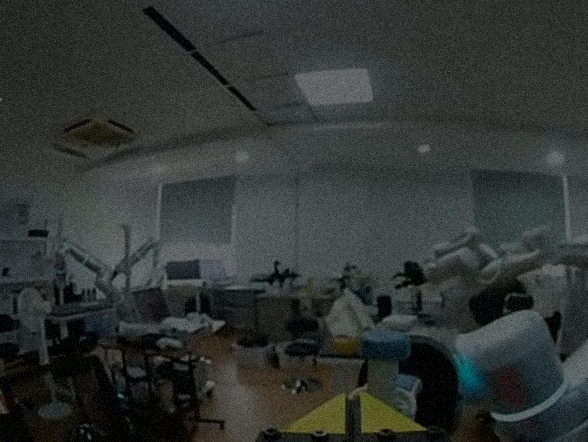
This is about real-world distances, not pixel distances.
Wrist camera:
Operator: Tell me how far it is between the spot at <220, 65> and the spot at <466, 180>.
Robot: Looks like 3.83 m.
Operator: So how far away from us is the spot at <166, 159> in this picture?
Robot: 4.37 m.
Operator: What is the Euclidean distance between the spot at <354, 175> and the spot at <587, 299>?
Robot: Around 3.83 m, point to point.
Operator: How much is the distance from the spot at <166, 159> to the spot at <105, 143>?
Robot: I'd say 0.91 m.
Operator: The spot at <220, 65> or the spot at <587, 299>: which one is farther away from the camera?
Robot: My answer is the spot at <220, 65>.
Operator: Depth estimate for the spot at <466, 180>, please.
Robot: It's roughly 4.58 m from the lens.
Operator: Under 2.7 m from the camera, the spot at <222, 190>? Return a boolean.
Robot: false
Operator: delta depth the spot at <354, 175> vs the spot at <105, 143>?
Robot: I'd say 1.27 m.
